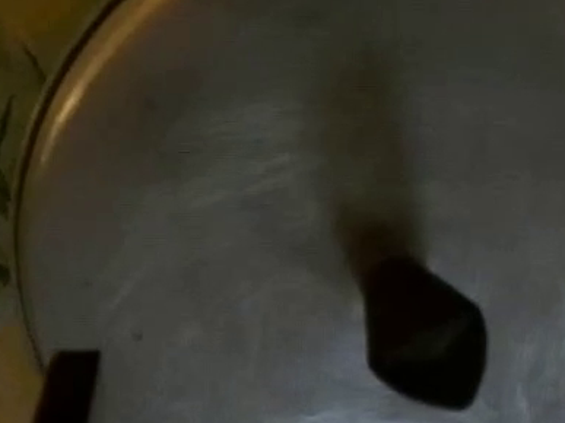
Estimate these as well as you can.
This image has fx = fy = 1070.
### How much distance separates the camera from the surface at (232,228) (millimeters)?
about 215 millimeters

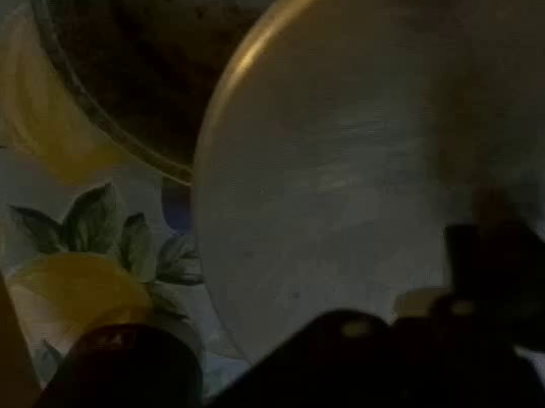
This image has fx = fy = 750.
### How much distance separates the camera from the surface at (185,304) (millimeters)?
about 420 millimeters

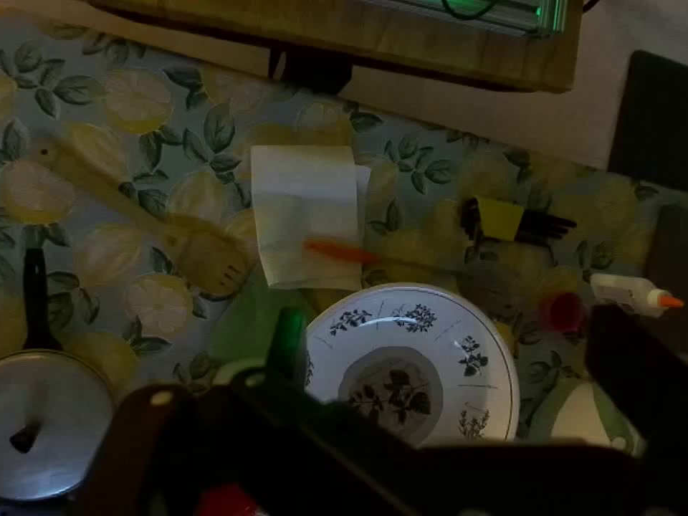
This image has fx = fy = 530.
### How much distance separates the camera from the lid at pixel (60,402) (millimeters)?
about 557 millimeters

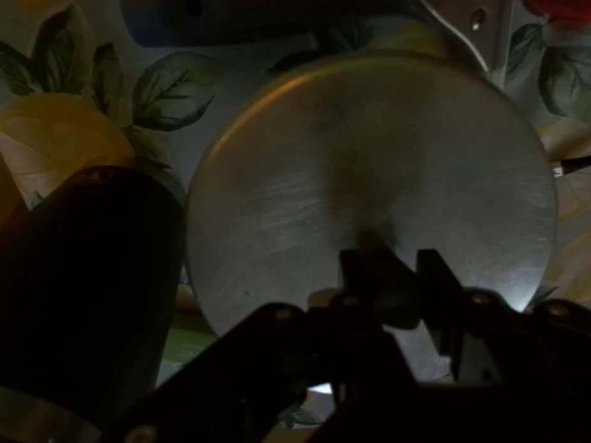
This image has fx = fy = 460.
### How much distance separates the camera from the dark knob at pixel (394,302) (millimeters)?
about 150 millimeters

